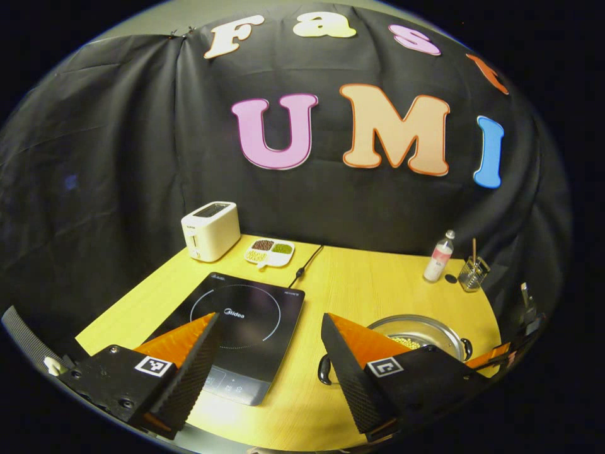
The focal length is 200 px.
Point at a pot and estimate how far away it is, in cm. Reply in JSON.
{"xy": [417, 328], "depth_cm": 26.5}
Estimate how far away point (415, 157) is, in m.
0.45
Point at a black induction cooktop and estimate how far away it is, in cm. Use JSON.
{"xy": [253, 302], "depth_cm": 40.1}
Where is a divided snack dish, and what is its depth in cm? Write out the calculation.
Location: (270, 252)
Edge pixels: (246, 251), (292, 256)
Apparent span = sqrt((292 - 246)^2 + (256 - 251)^2) = 46 px
True span: about 15.5 cm
Depth = focal length * true span / apparent span = 200 * 15.5 / 46 = 67.4 cm
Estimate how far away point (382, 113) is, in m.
0.42
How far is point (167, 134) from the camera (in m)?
0.66
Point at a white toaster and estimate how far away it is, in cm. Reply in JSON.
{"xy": [210, 230], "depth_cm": 58.5}
